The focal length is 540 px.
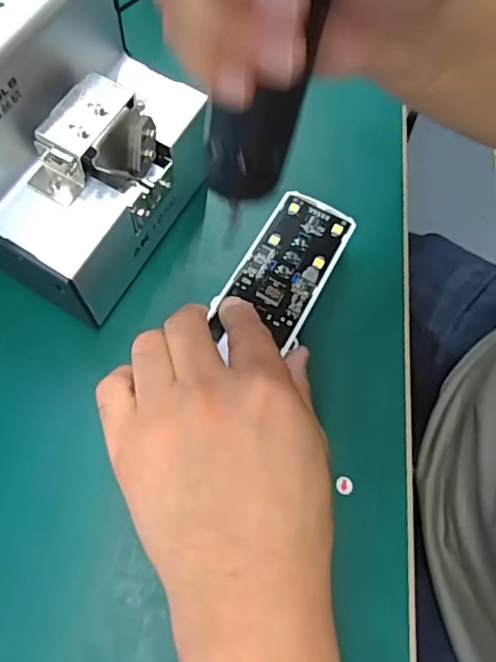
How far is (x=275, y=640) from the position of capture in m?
0.201

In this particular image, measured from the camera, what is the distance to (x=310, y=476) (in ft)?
0.687

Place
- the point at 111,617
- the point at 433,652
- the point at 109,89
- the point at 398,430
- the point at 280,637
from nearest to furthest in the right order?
the point at 280,637 → the point at 109,89 → the point at 111,617 → the point at 398,430 → the point at 433,652

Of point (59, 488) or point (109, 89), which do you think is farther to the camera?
point (59, 488)

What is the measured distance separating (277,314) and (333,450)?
0.078 m

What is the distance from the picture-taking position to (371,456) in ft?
1.011

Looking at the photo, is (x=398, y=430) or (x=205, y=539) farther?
(x=398, y=430)

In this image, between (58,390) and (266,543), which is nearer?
(266,543)

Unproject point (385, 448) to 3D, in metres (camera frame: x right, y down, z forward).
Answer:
(0.070, 0.056, 0.311)

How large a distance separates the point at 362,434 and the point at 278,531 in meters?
0.120

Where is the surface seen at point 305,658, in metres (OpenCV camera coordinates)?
(0.017, 0.102, 0.203)

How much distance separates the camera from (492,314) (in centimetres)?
52.3

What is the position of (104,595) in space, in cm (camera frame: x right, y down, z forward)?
(-7.1, 12.0, 27.9)

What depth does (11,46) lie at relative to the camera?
0.626 feet

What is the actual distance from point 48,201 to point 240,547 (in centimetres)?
16.6

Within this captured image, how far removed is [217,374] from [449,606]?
0.303m

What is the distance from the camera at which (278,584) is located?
204 millimetres

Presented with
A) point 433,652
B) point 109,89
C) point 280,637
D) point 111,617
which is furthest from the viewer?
point 433,652

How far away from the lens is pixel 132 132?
24.4cm

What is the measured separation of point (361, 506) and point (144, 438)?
133mm

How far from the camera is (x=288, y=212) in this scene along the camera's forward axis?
12.26 inches

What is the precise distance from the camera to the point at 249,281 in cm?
29.3

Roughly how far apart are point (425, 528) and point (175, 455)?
307 millimetres
